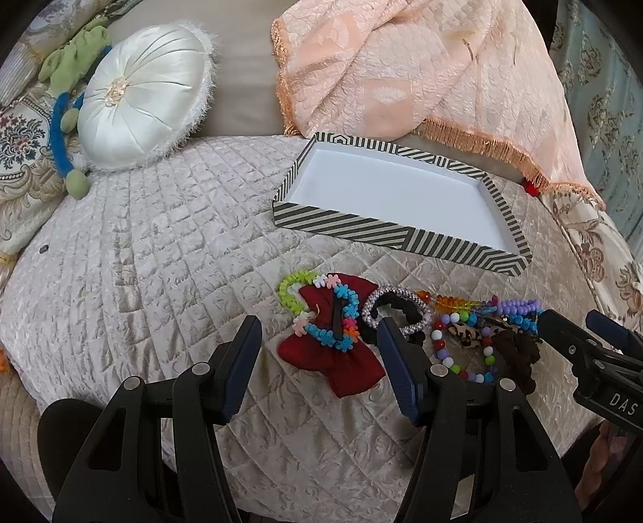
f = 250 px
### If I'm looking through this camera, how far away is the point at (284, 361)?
18.1 cm

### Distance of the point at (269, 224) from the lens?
28.3 cm

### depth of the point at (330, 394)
16.6 cm

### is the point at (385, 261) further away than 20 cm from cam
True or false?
true

